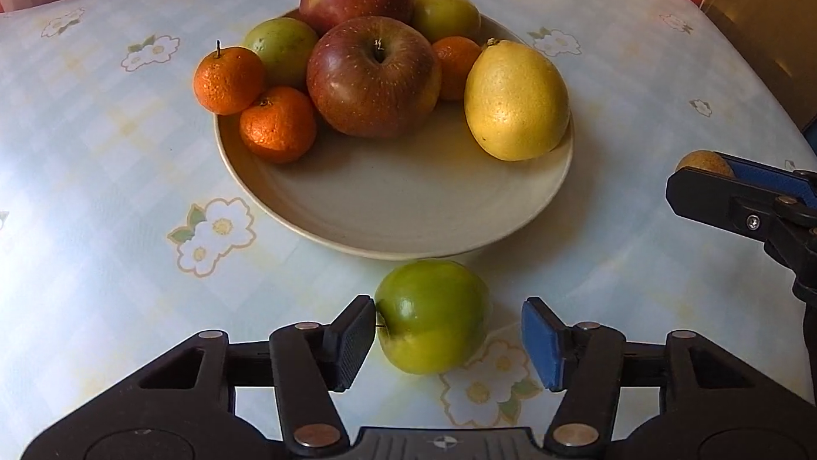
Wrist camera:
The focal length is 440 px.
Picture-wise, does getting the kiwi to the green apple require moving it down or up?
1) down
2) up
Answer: 1
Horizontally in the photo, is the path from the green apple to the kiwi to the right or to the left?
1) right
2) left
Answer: 1
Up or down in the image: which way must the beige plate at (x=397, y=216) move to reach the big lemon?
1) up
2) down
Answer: 1
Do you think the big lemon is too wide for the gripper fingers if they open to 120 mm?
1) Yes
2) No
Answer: 2
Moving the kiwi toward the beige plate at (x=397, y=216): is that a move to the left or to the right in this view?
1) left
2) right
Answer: 1
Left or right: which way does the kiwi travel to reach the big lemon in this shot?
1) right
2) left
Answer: 2
